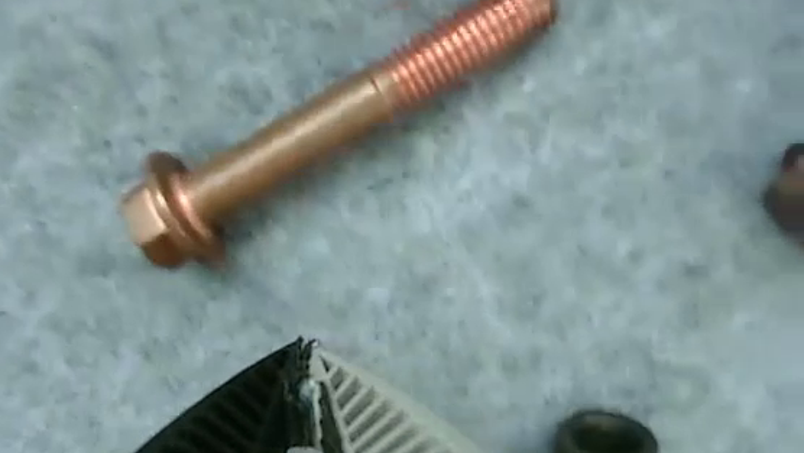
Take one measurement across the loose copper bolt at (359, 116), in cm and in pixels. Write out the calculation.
True size ≈ 7.7 cm
Edge pixels: (131, 233), (556, 16)
Size in the image = √((556 - 131)² + (233 - 16)²) = 477 px
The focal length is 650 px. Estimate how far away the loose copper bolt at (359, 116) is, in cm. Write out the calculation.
Depth = focal length · true size / size in the image = 650 · 7.7 / 477 = 10.5 cm
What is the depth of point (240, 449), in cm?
10.1
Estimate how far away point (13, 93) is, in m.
0.114
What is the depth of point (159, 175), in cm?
10.9
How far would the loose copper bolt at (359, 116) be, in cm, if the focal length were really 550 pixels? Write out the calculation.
Depth = focal length · true size / size in the image = 550 · 7.7 / 477 = 8.9 cm
